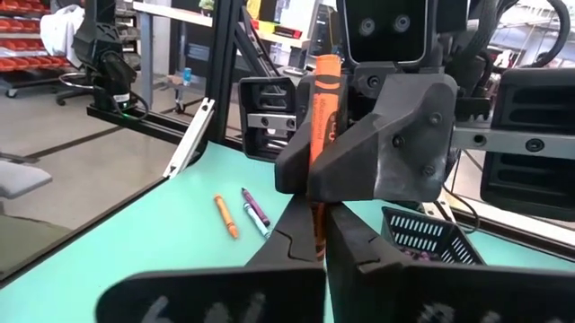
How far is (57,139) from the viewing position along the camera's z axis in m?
2.022

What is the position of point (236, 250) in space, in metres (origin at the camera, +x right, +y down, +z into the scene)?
(-0.064, 0.104, 0.340)

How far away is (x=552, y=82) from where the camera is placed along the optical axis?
0.434 feet

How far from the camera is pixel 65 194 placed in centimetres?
154.7

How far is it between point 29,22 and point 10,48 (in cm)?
26.9

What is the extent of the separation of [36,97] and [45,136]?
87.4cm

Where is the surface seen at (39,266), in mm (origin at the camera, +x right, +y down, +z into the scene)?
(-232, 96, 265)

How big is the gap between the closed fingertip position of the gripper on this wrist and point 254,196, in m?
0.346

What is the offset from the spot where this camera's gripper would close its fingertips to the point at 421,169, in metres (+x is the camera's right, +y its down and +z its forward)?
(0.047, -0.016, 0.018)

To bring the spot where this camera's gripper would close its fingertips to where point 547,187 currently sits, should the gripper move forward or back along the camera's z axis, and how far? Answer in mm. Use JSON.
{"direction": "forward", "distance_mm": 27}

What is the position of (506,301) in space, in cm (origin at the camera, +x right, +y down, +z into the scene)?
(2.8, 1.8, 3.7)

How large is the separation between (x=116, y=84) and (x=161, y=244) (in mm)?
406

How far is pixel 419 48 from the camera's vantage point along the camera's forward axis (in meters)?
0.164

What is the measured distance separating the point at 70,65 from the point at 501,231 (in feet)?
11.140

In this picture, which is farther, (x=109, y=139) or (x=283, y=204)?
(x=109, y=139)

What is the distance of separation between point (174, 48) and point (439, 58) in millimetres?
2905

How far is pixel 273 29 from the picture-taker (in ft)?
6.778

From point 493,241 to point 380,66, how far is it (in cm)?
46.6

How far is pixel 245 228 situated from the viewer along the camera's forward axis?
0.379 meters

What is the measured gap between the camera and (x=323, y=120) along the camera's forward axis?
0.314ft

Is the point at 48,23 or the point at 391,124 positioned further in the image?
the point at 48,23

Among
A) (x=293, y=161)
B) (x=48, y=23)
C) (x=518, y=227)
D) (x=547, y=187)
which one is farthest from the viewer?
(x=48, y=23)

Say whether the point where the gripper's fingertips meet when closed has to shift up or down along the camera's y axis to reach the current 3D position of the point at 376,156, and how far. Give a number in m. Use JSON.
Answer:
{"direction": "up", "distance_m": 0.021}

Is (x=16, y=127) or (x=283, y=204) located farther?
(x=16, y=127)

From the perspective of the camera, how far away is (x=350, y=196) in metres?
0.102

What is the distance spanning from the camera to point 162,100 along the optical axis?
113.03 inches

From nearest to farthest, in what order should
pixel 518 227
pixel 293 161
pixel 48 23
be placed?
pixel 293 161, pixel 518 227, pixel 48 23
